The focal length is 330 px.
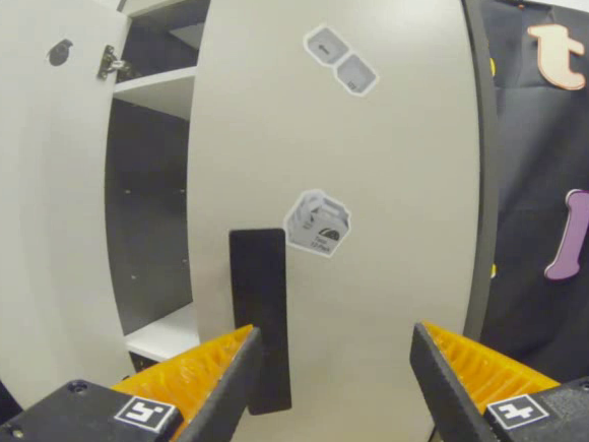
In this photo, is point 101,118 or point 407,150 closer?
point 407,150

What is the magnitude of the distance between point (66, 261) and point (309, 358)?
33.4 centimetres

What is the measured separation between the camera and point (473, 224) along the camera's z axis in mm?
261

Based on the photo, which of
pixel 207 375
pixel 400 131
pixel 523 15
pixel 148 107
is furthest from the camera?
pixel 523 15

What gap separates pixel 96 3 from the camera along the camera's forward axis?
0.29 m

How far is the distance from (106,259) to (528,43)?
1.16 meters

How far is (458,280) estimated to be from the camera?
0.27 metres

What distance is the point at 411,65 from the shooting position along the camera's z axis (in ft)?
0.82

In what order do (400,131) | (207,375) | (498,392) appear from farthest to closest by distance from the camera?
1. (400,131)
2. (207,375)
3. (498,392)

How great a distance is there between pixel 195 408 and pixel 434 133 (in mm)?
280

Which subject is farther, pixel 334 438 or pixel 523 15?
pixel 523 15

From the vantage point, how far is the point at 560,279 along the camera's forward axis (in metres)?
0.66

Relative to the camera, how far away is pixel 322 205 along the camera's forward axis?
27.0 centimetres

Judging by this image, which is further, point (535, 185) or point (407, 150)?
point (535, 185)

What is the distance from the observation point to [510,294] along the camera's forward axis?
2.364 feet

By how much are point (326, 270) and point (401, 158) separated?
12.9cm

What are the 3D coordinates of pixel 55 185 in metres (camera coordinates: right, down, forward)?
(-0.307, -0.044, 0.326)

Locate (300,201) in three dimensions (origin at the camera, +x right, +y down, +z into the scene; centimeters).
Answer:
(0.5, -1.8, 27.0)

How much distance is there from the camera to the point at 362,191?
269 millimetres

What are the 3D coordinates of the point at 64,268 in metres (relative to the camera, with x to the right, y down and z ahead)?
(-0.307, 0.076, 0.345)

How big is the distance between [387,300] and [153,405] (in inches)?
9.57

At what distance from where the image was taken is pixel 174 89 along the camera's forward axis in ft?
1.34

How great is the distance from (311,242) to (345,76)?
16.7 cm
